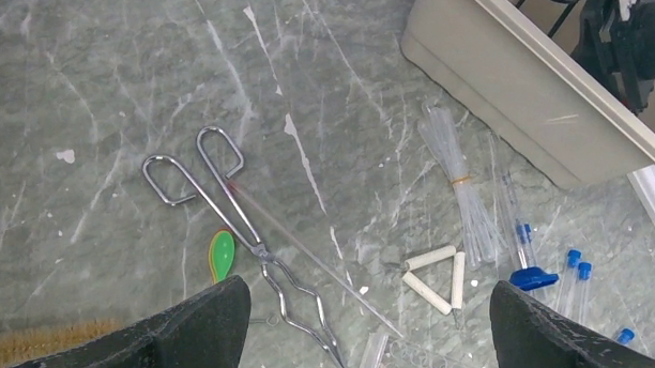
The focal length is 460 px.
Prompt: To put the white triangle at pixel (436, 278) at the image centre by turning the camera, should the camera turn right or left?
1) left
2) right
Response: 2) right

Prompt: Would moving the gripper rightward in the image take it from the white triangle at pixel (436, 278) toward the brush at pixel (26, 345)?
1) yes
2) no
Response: 2) no

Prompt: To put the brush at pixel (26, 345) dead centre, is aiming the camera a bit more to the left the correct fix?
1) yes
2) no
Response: 1) yes

